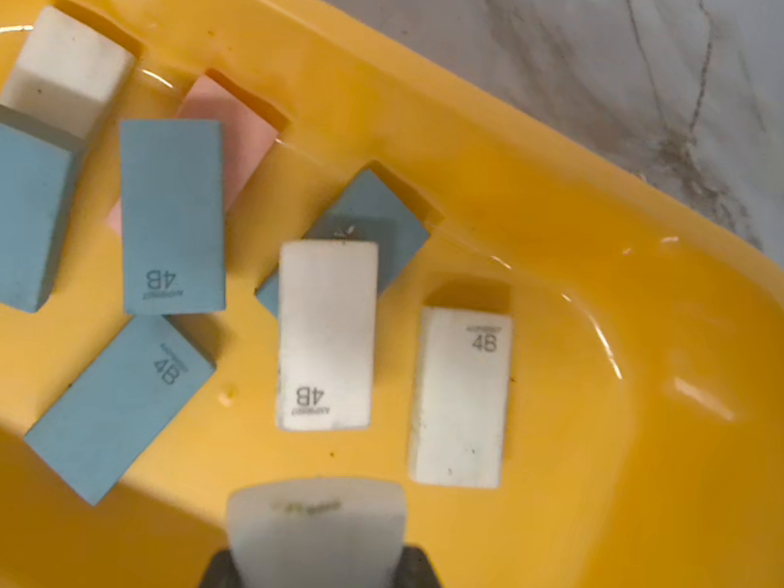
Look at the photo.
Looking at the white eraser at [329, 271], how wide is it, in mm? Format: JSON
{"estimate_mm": 22}
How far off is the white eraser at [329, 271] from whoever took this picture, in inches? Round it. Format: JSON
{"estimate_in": 6}
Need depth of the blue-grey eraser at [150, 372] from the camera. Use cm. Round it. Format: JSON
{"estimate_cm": 16}
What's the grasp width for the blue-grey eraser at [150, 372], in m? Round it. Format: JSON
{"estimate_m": 0.02}
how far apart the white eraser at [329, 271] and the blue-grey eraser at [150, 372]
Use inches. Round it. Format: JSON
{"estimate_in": 2}
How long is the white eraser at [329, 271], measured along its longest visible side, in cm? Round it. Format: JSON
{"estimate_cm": 4}
